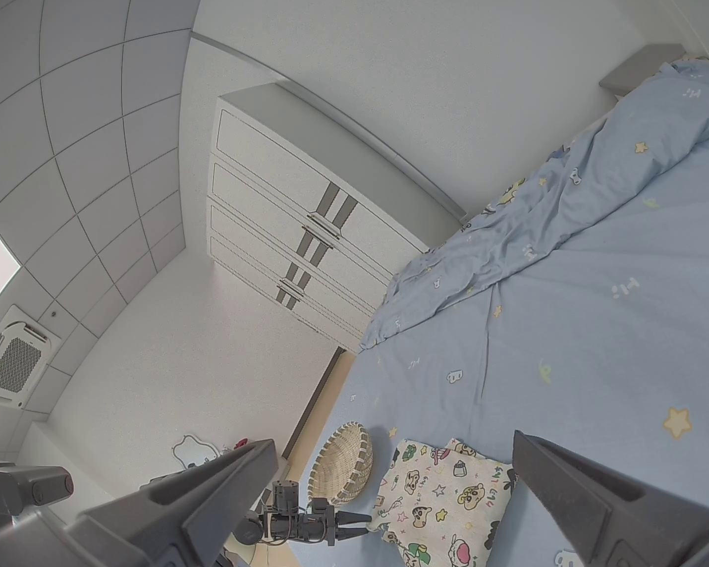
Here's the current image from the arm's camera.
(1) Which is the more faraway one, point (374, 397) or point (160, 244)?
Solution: point (160, 244)
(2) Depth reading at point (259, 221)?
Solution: 1.82 m
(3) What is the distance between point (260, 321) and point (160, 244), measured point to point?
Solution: 1.78 m
